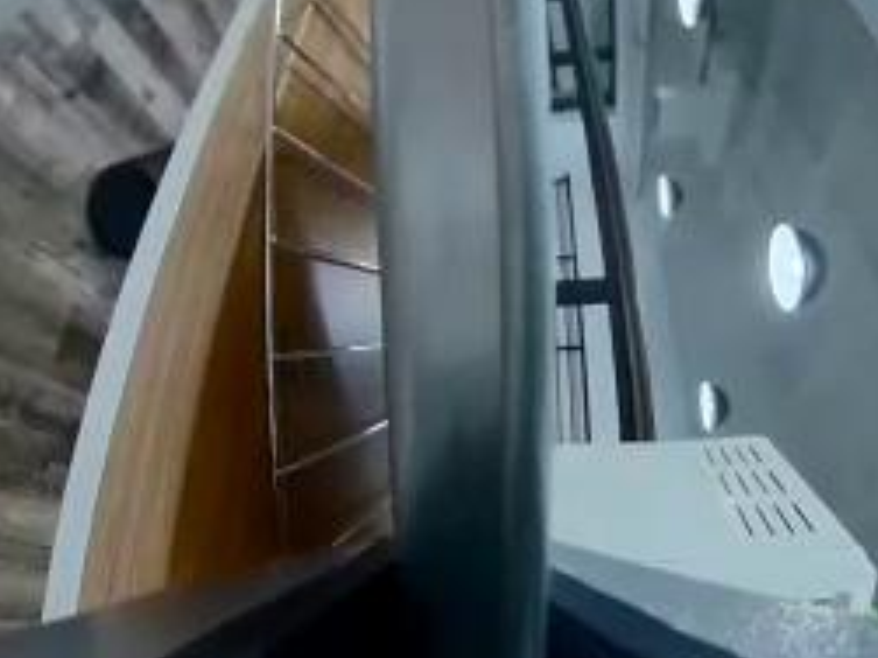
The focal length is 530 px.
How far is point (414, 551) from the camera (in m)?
0.074
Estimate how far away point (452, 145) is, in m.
0.065
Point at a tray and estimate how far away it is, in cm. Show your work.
Position in the image: (456, 68)
Edges: (382, 269), (550, 266)
Size in pixels = √((550 - 382)² + (269 - 266)²) = 168 px
Real size ≈ 2.2 cm
Distance from the camera = focal length × real size / size in pixels = 530 × 2.2 / 168 = 6.9 cm
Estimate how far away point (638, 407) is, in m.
1.133
